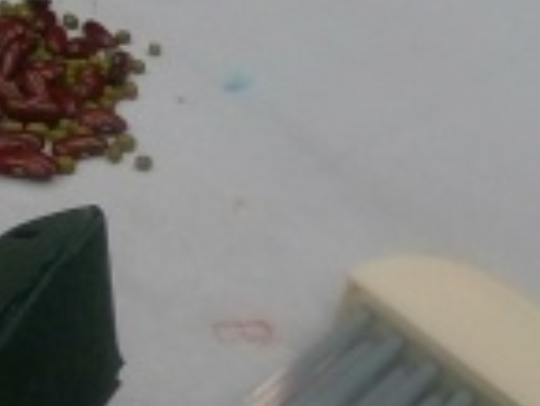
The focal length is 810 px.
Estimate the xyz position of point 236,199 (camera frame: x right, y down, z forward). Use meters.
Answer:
(-0.009, -0.001, 0.230)

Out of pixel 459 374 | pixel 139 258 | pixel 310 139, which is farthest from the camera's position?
pixel 310 139

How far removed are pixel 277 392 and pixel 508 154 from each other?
146mm

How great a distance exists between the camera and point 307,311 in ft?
0.667

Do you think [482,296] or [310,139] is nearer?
[482,296]

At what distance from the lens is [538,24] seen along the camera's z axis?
36.5cm

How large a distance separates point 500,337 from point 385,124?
0.113m

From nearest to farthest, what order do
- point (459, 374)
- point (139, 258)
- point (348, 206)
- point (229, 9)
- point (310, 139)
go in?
point (459, 374) < point (139, 258) < point (348, 206) < point (310, 139) < point (229, 9)

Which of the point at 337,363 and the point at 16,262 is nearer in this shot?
the point at 16,262

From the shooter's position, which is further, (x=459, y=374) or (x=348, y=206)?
(x=348, y=206)

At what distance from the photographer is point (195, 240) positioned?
214 mm

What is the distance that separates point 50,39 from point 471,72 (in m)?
0.157

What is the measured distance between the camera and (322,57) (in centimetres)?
29.9

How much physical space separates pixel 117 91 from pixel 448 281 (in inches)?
4.82

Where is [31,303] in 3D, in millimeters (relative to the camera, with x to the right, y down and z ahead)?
(-22, 10, 78)

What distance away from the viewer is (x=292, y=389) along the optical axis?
0.565 ft

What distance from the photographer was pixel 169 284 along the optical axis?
0.657 feet

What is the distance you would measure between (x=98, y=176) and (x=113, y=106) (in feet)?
0.105

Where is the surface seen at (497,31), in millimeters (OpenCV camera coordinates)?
(100, -75, 351)

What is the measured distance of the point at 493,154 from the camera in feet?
0.904

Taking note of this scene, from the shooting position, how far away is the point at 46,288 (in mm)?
82

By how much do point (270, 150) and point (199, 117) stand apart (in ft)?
0.082

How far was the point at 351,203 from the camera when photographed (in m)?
0.239
